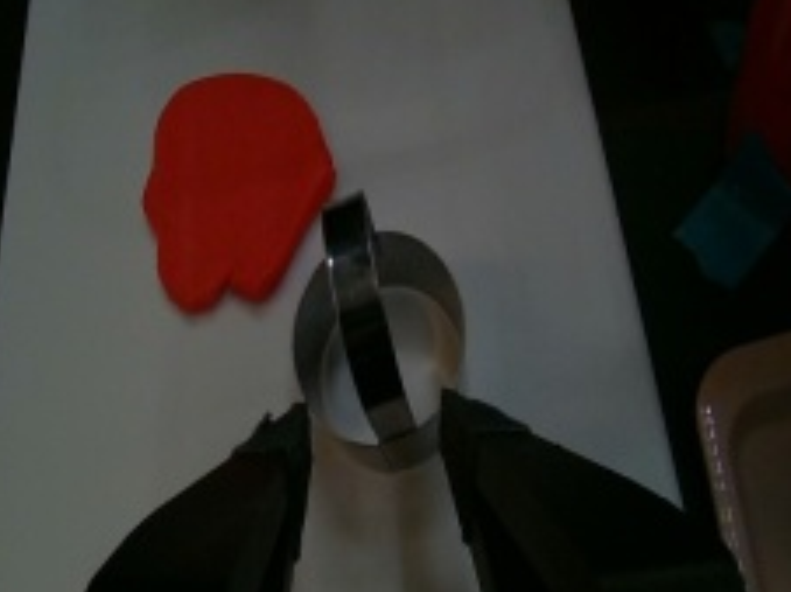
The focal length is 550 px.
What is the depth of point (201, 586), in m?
0.073
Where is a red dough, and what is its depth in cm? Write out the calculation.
Pixel: (243, 190)
Edges: (145, 194), (330, 194)
Apparent span = 330 - 145 = 185 px
True span ≈ 8.3 cm
Depth = focal length × true span / apparent span = 550 × 8.3 / 185 = 24.7 cm
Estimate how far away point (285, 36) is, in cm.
26.6
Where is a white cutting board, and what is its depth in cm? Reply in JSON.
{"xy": [47, 527], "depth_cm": 21.9}
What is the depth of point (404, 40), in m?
0.249
